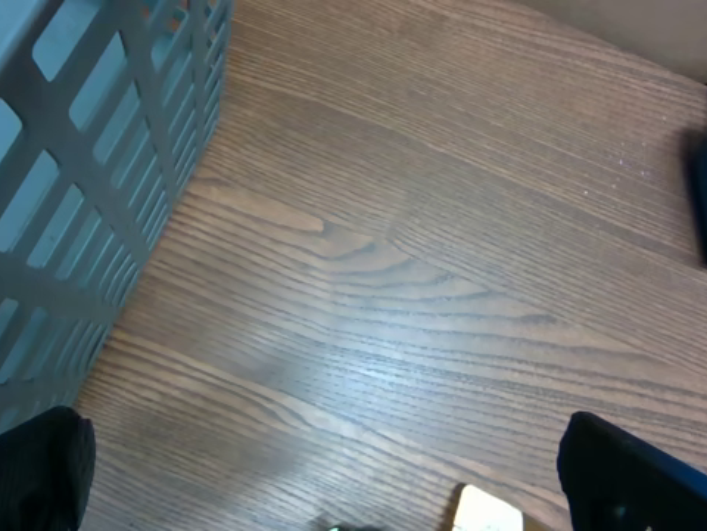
1. How far does the camera sit from pixel x=682, y=484 (inches)? Round it. Answer in JSON.
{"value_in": 3}
2. Looking at this photo, what's the depth of pixel x=276, y=201 (inches)? Round it. Answer in JSON.
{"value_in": 13}
3. Of pixel x=81, y=263 and pixel x=488, y=376, which is a longer way from the camera? Answer in JSON.
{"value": "pixel x=488, y=376"}
4. Checking: how far is pixel x=276, y=201 from pixel x=544, y=490 (inches)? Round it. Answer in JSON.
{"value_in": 11}
5. From this vantage point, how far off is pixel x=276, y=73 (inches)? Round it. Answer in JSON.
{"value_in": 14}
6. Please tell me the depth of pixel x=544, y=490 as seen from the camera. Answer in inches. Round it. Answer in JSON.
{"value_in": 13}
7. How far away does pixel x=180, y=160 sit from the point where this was shot (inches)? Round it. Answer in JSON.
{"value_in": 10}
